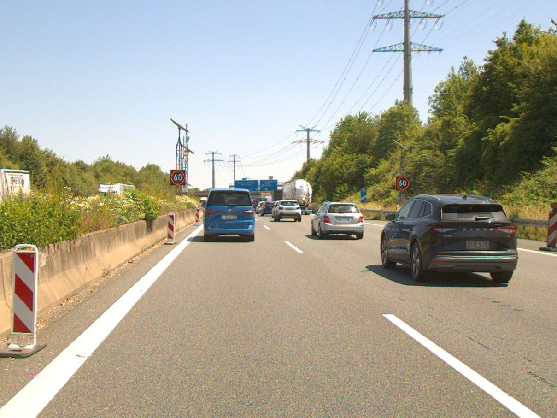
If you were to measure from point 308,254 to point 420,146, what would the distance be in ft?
180

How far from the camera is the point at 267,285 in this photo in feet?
43.2

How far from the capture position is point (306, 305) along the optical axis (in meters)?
10.8

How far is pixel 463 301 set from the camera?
11.4 meters

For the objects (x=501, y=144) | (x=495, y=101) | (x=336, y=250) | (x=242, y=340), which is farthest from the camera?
(x=495, y=101)

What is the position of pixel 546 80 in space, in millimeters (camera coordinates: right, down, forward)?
(16934, -7766, 47593)

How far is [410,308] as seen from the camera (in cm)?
1064

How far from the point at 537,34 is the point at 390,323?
52834 mm

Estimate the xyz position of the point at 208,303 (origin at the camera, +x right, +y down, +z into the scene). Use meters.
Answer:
(-1.02, 1.31, 10.79)

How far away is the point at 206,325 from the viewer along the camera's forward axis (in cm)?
902

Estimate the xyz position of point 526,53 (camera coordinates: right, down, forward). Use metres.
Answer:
(18.55, -11.07, 56.12)

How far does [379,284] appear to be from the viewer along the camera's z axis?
13623mm

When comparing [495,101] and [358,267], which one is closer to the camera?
[358,267]

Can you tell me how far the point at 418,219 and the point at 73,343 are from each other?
8781mm

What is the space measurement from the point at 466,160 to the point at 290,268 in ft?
144

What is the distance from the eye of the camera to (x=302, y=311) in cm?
1026

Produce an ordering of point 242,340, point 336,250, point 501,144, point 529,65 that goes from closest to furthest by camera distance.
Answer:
1. point 242,340
2. point 336,250
3. point 529,65
4. point 501,144

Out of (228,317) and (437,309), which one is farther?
(437,309)

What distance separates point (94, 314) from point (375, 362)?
4.24m

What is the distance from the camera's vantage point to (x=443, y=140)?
65275mm

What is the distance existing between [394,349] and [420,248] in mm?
6953

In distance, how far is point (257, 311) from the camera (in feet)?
33.2
